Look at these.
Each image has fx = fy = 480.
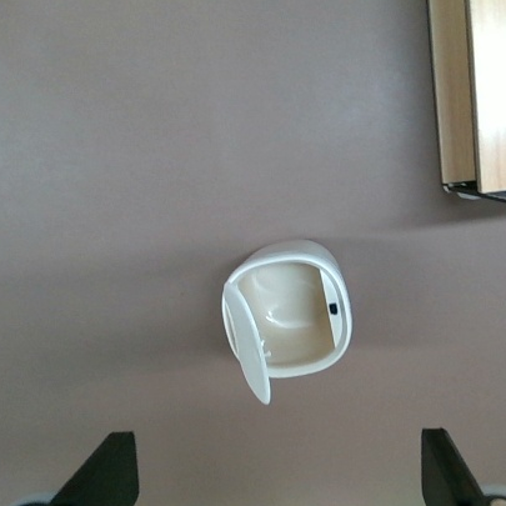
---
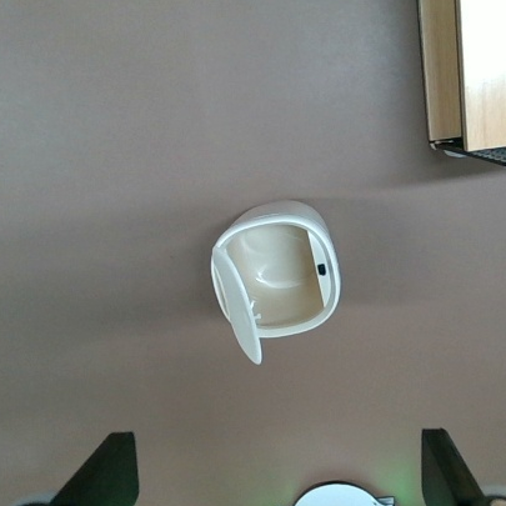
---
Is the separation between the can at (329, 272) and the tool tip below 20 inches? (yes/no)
yes
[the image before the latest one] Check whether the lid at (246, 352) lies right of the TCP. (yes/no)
no
